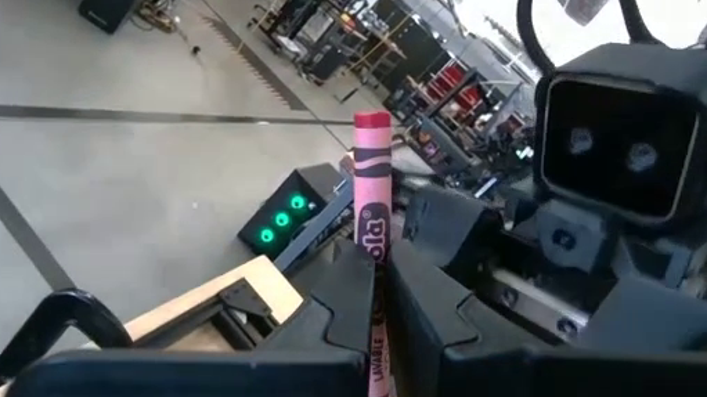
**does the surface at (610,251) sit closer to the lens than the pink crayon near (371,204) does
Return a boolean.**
False

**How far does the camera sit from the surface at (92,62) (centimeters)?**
Maybe 247.2 cm.

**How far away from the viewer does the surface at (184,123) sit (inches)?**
It's roughly 106.6 in from the lens.

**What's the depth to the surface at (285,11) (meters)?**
It's roughly 5.187 m from the lens.

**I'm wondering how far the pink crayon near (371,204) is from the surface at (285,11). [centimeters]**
My estimate is 560.3 cm.

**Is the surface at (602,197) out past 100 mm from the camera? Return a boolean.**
True

